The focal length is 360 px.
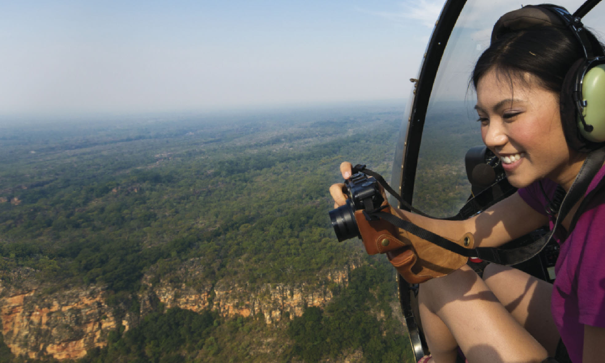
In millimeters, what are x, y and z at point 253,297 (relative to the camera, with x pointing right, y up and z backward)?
(-5491, -13019, -40458)

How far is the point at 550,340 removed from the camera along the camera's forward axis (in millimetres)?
1522

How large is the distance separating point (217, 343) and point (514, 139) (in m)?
41.4

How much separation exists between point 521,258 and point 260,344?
1556 inches

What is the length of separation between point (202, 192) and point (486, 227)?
2818 inches

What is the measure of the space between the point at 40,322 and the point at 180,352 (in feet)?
50.0

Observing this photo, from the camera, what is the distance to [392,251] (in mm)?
1353

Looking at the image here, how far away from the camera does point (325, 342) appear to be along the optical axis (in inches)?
1412

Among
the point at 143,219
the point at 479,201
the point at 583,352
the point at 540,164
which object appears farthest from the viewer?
the point at 143,219

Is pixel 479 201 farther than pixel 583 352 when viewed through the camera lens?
Yes

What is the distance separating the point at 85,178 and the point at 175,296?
5074 cm

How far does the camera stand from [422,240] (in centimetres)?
137

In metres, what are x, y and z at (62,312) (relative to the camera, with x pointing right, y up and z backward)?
(-25.17, -13.81, -37.35)

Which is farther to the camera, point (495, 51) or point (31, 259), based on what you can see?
point (31, 259)

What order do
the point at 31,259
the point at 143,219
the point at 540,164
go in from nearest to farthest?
the point at 540,164 → the point at 31,259 → the point at 143,219

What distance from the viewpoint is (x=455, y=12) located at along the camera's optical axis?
176 cm

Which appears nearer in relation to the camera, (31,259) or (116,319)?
(116,319)

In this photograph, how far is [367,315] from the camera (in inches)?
1519

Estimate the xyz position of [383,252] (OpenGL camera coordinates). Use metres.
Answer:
(0.30, -0.26, -1.35)

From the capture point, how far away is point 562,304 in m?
1.04

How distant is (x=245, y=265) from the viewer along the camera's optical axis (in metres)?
44.2

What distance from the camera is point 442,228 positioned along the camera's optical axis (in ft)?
5.47

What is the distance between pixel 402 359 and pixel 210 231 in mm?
31713
